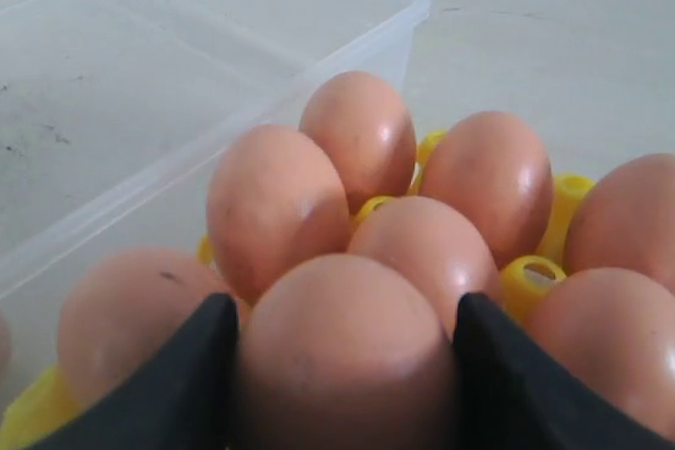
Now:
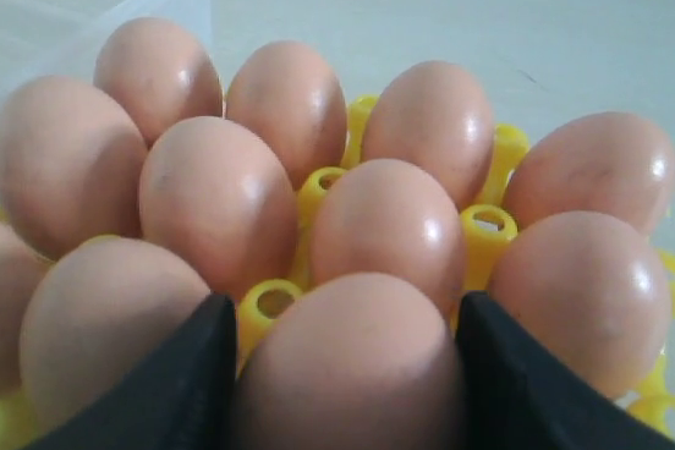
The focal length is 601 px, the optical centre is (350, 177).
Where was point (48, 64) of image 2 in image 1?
[265, 105]
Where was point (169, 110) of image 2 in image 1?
[369, 167]
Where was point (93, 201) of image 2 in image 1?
[293, 251]
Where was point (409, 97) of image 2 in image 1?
[632, 196]
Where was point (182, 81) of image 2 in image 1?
[385, 140]
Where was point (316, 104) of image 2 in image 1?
[522, 186]
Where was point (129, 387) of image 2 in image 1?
on the gripper
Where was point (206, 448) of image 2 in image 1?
on the gripper
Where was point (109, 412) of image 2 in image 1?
on the gripper
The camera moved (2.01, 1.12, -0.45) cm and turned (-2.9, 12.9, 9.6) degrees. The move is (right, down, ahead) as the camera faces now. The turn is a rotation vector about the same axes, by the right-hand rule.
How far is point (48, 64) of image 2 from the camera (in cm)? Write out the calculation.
In image 1: (265, 105)
Lens distortion: small
Corrected for the turn = (265, 105) rotated by (2.9, -12.9, -9.6) degrees = (105, 97)
Disparity in x = 105 - 48 = 57 px
Pixels from centre = 105 - 350 = -245 px
Depth = (focal length * move right - pixels from centre * move ahead) / disparity = (601 * 2.01 - (-245) * (-0.45)) / 57 = (1208.01 - 110.25) / 57 = 1097.76 / 57 = 19.3 cm
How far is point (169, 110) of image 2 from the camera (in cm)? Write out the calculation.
In image 1: (369, 167)
Lens distortion: small
Corrected for the turn = (369, 167) rotated by (2.9, -12.9, -9.6) degrees = (228, 144)
Disparity in x = 228 - 169 = 59 px
Pixels from centre = 228 - 350 = -122 px
Depth = (focal length * move right - pixels from centre * move ahead) / disparity = (601 * 2.01 - (-122) * (-0.45)) / 59 = (1208.01 - 54.9) / 59 = 1153.11 / 59 = 19.5 cm
